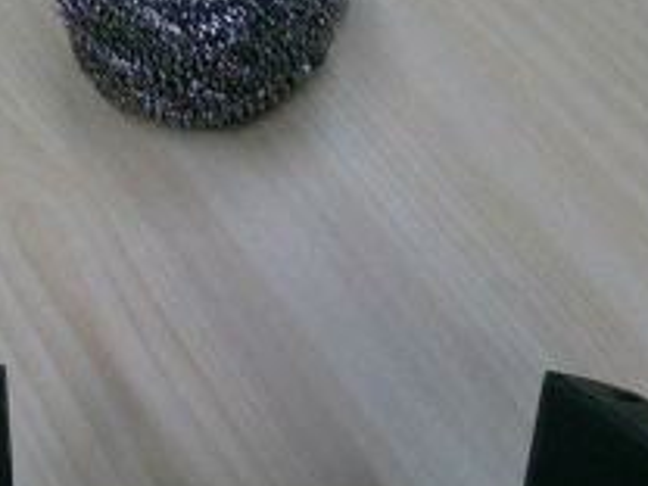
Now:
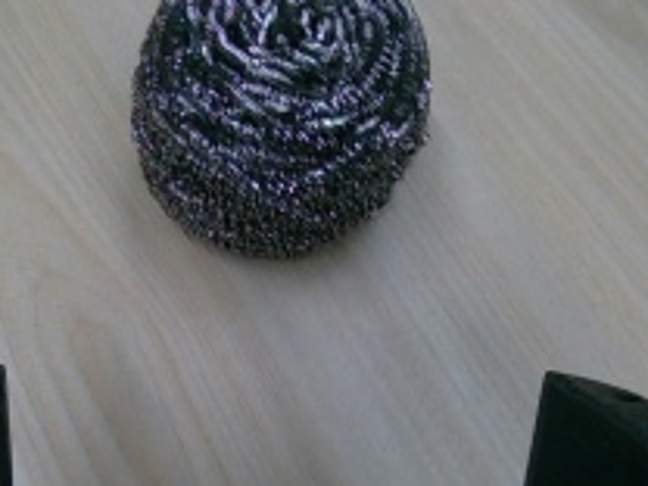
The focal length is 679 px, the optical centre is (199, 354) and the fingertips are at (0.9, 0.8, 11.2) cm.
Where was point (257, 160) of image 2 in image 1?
[174, 0]
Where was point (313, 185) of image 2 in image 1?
[235, 25]
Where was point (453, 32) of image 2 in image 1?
out of view
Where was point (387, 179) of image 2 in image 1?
[311, 19]
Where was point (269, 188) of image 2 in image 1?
[191, 31]
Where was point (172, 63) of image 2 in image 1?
out of view
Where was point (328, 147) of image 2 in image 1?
out of view
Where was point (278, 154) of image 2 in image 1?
out of view
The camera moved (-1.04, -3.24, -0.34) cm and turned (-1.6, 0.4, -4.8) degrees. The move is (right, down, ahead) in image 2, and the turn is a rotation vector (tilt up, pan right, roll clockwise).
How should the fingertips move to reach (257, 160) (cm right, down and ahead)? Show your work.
Same point in image 1: (174, 0)
Lens distortion: small
With the camera's turn undone = (174, 0) rotated by (1.6, -0.4, 4.8) degrees = (200, -26)
Parallax in y = -26 - 160 = -186 px
Pixels from centre = -26 - 354 = -380 px
Depth = (focal length * move down - pixels from centre * move ahead) / parallax = (679 * (-3.24) - (-380) * (-0.34)) / (-186) = (-2199.96 - 129.2) / (-186) = -2329.16 / (-186) = 12.5 cm
Right of the camera = (x - centre x) * depth / focal length = (257 - 199) * 12.5 / 679 = 1.1 cm
Down from the camera = (y - centre y) * depth / focal length = (160 - 354) * 12.5 / 679 = -3.6 cm
From the fingertips = (right, down, depth) - fingertips = (1.1, -3.6, 12.5) - (0.9, 0.8, 11.2) = (0.2, -4.4, 1.3) cm
Between the fingers? no
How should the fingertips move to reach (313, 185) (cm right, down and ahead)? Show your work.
Same point in image 1: (235, 25)
Lens distortion: small
With the camera's turn undone = (235, 25) rotated by (1.6, -0.4, 4.8) degrees = (259, 6)
Parallax in y = 6 - 185 = -179 px
Pixels from centre = 6 - 354 = -348 px
Depth = (focal length * move down - pixels from centre * move ahead) / parallax = (679 * (-3.24) - (-348) * (-0.34)) / (-179) = (-2199.96 - 118.32) / (-179) = -2318.28 / (-179) = 13.0 cm
Right of the camera = (x - centre x) * depth / focal length = (313 - 199) * 13.0 / 679 = 2.2 cm
Down from the camera = (y - centre y) * depth / focal length = (185 - 354) * 13.0 / 679 = -3.2 cm
From the fingertips = (right, down, depth) - fingertips = (2.2, -3.2, 13.0) - (0.9, 0.8, 11.2) = (1.3, -4.0, 1.8) cm
Between the fingers? no
